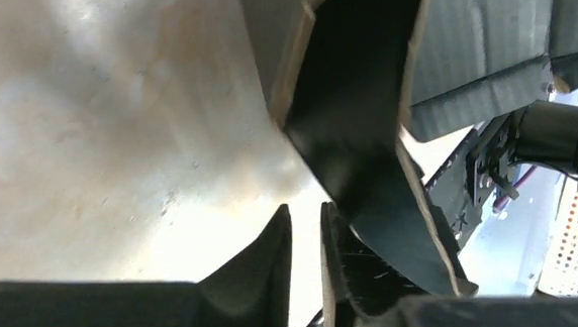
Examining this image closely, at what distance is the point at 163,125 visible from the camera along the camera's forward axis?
143 mm

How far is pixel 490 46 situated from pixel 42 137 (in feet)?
0.578

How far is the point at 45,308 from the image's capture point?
34 mm

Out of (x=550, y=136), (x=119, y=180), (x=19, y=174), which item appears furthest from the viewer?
(x=550, y=136)

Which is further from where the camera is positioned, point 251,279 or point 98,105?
point 98,105

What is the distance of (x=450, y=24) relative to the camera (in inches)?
6.91

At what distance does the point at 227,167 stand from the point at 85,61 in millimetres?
65

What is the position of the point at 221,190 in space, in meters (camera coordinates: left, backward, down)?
(0.026, -0.171, 0.010)

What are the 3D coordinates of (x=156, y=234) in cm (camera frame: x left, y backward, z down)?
(4.6, -15.3, 2.5)

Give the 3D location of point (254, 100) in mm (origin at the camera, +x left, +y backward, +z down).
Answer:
(13, -169, -24)

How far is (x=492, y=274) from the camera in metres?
0.538

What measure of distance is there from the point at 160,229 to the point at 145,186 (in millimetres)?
18

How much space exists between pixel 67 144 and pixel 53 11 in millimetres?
35

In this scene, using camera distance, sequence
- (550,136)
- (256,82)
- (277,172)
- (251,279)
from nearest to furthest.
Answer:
(251,279) → (256,82) → (277,172) → (550,136)

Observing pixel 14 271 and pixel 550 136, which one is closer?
pixel 14 271

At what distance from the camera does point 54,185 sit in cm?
12.4

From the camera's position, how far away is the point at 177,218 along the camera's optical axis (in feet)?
0.520

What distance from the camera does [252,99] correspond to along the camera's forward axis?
0.168 meters

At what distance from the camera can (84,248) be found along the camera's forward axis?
136mm

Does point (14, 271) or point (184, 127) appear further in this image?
point (184, 127)

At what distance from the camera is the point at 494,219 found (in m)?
0.474

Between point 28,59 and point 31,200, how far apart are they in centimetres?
3.8
